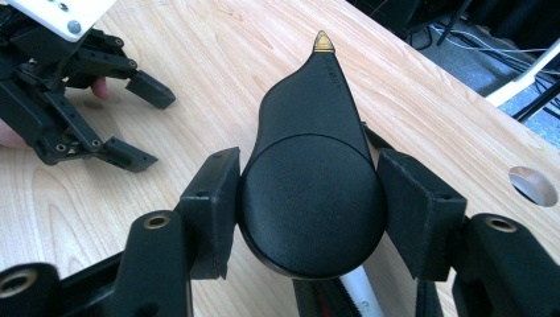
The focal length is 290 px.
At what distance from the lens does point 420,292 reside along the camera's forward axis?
0.145 meters

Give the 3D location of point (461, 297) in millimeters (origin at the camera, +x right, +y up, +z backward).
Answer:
(41, -31, -64)

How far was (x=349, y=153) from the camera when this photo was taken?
0.083 m

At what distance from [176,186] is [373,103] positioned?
9.41 inches

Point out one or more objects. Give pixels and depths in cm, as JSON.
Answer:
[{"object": "wooden table", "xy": [218, 40], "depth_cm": 36.8}]

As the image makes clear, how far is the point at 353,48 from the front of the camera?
1.321ft

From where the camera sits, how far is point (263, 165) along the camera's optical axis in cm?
8.3

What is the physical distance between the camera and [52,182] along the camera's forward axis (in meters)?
0.229

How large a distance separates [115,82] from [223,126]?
12.7 centimetres

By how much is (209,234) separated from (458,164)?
31.5cm

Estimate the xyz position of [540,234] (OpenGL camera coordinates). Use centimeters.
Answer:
(24.6, -7.2, -26.8)

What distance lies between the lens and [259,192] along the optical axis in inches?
3.16

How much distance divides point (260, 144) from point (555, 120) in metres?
1.903

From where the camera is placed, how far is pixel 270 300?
0.665 feet

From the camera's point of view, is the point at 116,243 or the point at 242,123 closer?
the point at 116,243

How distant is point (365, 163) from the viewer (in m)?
0.083

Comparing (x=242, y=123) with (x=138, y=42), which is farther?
(x=138, y=42)

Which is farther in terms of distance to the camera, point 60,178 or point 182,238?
point 60,178
